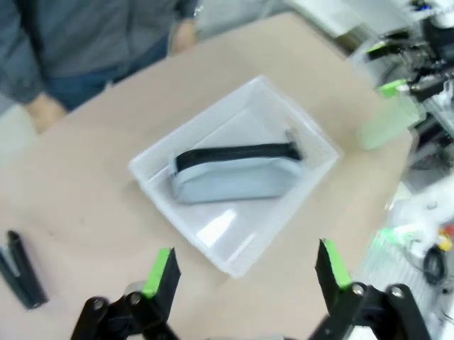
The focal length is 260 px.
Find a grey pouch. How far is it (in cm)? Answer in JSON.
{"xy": [254, 171], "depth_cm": 38.1}
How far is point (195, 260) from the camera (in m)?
0.39
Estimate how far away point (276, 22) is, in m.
0.73
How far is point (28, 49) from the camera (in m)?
0.27
